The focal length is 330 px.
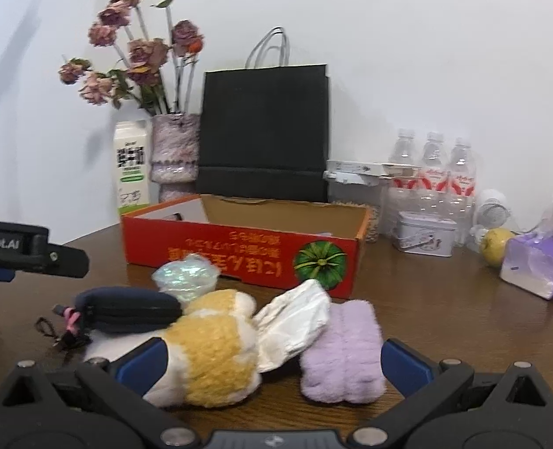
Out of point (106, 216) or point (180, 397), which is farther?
point (106, 216)

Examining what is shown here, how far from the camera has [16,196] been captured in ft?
3.249

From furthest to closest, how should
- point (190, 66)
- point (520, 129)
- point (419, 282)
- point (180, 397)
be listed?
point (190, 66)
point (520, 129)
point (419, 282)
point (180, 397)

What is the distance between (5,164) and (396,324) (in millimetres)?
1453

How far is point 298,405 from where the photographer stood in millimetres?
190

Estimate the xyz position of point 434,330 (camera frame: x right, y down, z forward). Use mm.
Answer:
(159, 102, 287)

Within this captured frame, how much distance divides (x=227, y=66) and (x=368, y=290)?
1.950 feet

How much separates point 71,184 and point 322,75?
2.692 feet

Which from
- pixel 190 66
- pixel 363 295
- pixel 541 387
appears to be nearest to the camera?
pixel 541 387

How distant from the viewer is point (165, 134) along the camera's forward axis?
2.077 feet

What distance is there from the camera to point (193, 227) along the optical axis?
1.290 feet

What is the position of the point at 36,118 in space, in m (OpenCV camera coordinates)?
(-0.842, -0.406, 0.888)

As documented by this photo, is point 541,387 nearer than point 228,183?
Yes

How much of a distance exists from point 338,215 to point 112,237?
429 millimetres

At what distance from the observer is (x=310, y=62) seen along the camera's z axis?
2.143 ft

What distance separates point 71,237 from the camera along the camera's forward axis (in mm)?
935

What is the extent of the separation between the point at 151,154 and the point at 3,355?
52.5 cm

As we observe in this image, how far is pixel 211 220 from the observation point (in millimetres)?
643

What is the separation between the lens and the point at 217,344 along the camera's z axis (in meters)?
0.173

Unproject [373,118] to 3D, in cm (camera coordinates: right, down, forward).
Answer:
(20.3, -22.8, 64.5)

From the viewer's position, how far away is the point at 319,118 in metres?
0.557

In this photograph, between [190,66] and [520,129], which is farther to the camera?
[190,66]

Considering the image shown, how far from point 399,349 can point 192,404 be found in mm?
133
